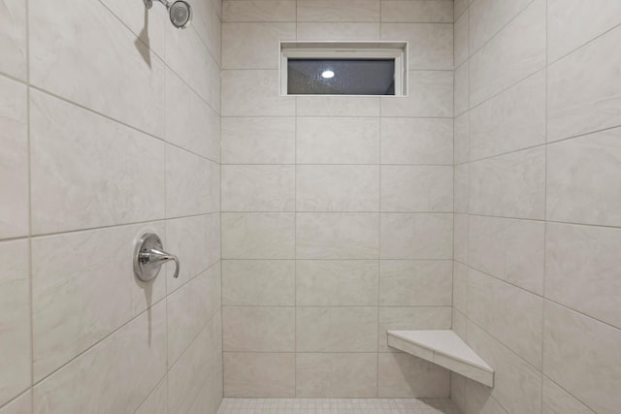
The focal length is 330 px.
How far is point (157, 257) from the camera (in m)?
1.022
